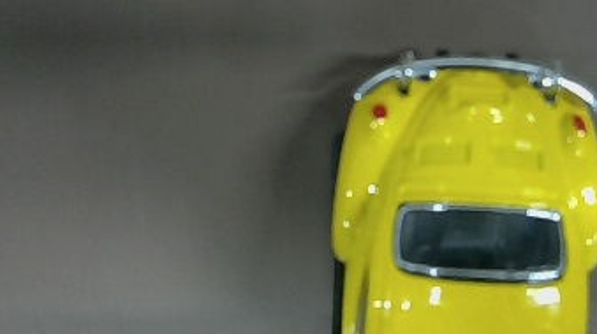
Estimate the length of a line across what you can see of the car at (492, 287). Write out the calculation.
True span ≈ 4.1 cm
Edge pixels: (340, 287), (587, 287)
Apparent span = 587 - 340 = 247 px
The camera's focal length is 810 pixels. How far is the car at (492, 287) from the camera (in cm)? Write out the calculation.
Distance from the camera = focal length * true span / apparent span = 810 * 4.1 / 247 = 13.4 cm
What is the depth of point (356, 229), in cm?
13.8
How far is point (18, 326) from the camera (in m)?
0.167
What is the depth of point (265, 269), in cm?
16.2
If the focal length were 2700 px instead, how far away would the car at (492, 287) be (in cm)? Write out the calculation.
Distance from the camera = focal length * true span / apparent span = 2700 * 4.1 / 247 = 44.8 cm
